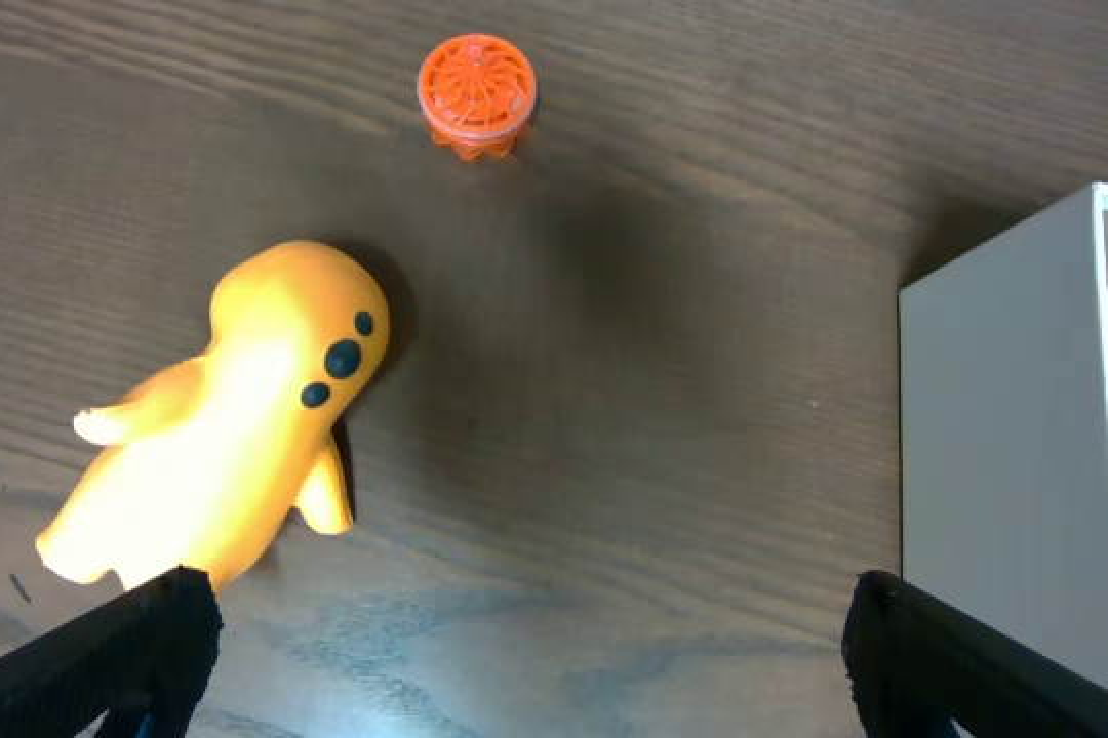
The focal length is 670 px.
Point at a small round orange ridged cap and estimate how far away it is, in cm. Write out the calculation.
Position in the image: (479, 74)
Endpoints: (422, 103), (535, 87)
Apparent size = sqrt((535 - 422)^2 + (103 - 87)^2) = 114 px
Actual size ≈ 5.0 cm
Depth = focal length * actual size / apparent size = 670 * 5.0 / 114 = 29.4 cm
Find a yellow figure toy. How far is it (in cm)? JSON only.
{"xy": [218, 458], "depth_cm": 21.2}
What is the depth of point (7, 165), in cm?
29.2
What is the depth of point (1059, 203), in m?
0.21
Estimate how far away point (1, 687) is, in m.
0.06
